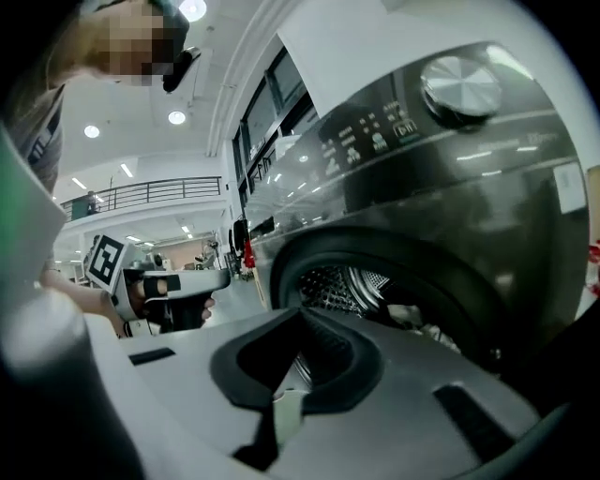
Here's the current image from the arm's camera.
- deeper object, the spot at pixel (427, 226) vs the drum at (352, 281): drum at (352, 281)
- the spot at pixel (217, 148) depth estimate (inches): 170.8
- closer one (the spot at pixel (385, 298), the spot at pixel (252, 141)): spot at pixel (385, 298)
